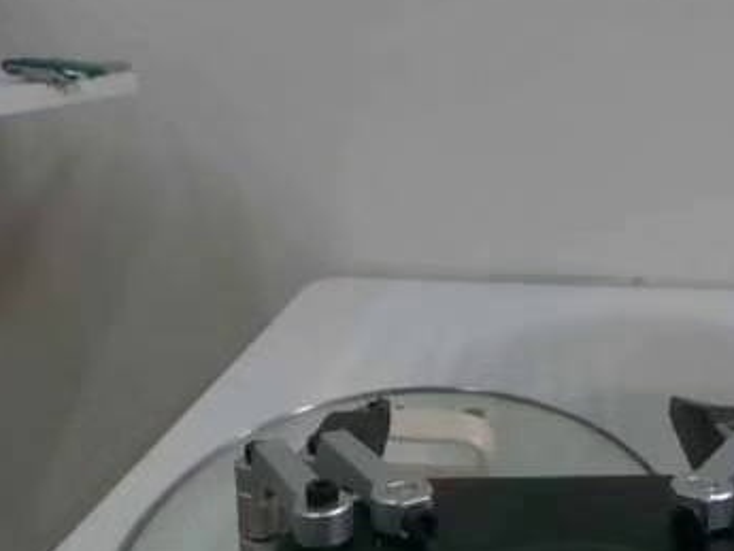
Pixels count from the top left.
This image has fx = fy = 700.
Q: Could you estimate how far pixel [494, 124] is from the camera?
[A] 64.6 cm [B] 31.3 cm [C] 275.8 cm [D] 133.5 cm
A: [A] 64.6 cm
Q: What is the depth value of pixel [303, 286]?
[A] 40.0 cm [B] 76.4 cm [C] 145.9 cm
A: [B] 76.4 cm
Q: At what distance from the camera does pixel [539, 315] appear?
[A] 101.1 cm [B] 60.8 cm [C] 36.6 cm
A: [B] 60.8 cm
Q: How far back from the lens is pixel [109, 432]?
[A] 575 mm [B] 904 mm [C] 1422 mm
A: [B] 904 mm
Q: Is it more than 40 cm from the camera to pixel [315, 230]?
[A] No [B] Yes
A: [B] Yes
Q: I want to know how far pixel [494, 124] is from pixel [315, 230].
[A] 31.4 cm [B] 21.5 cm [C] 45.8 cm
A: [B] 21.5 cm
